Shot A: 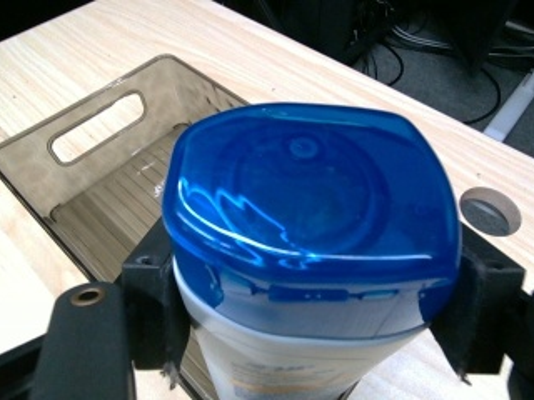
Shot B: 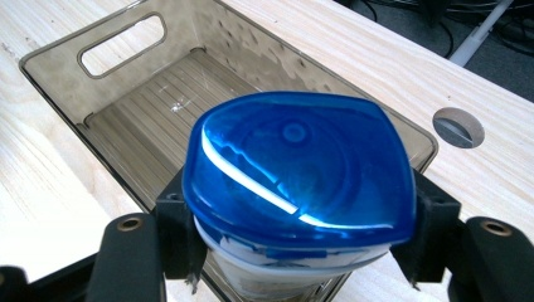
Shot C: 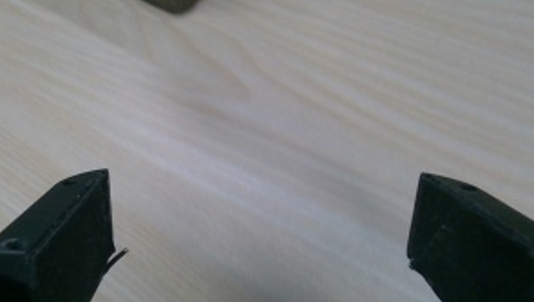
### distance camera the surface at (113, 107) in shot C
about 0.177 meters

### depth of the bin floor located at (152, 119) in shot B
about 0.263 meters

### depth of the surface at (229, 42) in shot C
about 0.200 meters

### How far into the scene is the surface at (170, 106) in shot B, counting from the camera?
about 0.270 meters

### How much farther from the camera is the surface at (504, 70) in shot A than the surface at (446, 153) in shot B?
1.149 meters

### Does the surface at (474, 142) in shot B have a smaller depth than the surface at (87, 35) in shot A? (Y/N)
Y

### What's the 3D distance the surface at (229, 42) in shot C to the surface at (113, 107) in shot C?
about 0.066 meters

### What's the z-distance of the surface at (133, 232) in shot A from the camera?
about 0.288 meters

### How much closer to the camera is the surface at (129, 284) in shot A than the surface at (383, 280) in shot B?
0.130 meters

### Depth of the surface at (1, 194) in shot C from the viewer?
about 0.153 meters

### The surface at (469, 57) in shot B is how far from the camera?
about 1.194 meters

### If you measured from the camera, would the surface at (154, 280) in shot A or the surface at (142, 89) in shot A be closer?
the surface at (154, 280) in shot A

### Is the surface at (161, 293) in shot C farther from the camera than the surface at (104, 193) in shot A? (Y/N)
N

